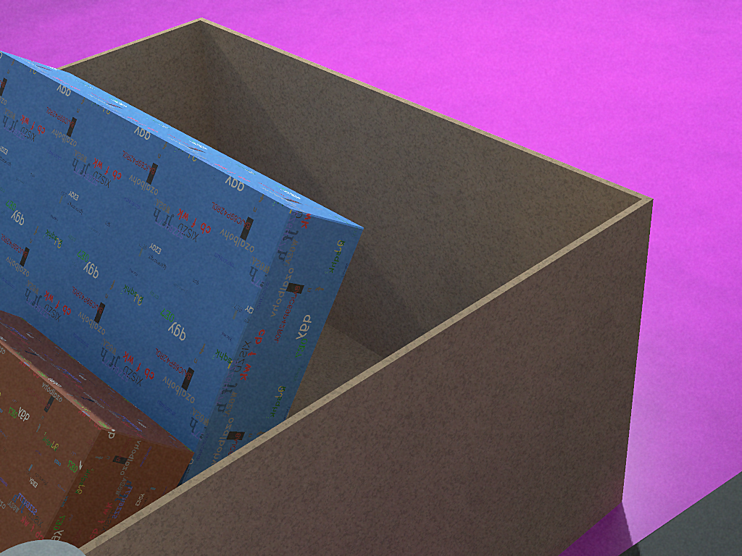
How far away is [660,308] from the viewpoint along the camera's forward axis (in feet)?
2.94

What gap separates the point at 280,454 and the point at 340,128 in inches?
13.84

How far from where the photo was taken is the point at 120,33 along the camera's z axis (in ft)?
4.69

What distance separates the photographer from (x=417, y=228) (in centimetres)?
75.8

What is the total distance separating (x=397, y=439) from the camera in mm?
524

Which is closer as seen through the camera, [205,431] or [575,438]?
[205,431]

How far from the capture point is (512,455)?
0.60 m

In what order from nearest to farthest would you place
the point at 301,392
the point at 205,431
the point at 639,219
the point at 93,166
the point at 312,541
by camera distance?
the point at 312,541, the point at 205,431, the point at 639,219, the point at 93,166, the point at 301,392

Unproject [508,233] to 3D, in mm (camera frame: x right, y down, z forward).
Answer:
(83, -27, 694)

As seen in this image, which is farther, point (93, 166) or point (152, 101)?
point (152, 101)

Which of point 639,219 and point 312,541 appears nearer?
point 312,541

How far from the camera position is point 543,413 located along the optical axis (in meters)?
0.61

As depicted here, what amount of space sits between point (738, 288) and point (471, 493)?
1.362 ft

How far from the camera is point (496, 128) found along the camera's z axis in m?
1.17

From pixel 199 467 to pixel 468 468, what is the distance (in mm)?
134

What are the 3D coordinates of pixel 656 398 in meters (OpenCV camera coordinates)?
(0.200, 0.085, 0.807)

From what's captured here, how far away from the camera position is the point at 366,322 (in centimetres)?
85.2

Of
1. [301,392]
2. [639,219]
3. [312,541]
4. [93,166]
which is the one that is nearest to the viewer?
[312,541]

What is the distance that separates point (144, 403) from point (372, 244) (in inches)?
10.23

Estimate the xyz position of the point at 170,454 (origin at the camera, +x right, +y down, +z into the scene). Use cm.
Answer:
(-9.4, 8.3, 54.2)

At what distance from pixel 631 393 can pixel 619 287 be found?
0.292 feet

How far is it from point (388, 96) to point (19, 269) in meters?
0.25

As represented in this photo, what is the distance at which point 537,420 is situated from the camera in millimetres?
609
